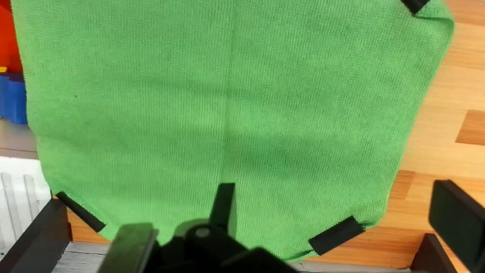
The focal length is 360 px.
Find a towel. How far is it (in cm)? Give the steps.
Location: (206, 100)
Opposite edges: (28, 119), (415, 119)
Span in the image = 415 - 28 = 387 px
Actual span ≈ 30.8 cm
Distance from the camera = focal length * actual span / span in the image = 360 * 30.8 / 387 = 28.7 cm
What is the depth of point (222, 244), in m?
0.107
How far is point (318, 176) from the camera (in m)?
0.310
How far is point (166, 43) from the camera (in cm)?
26.0
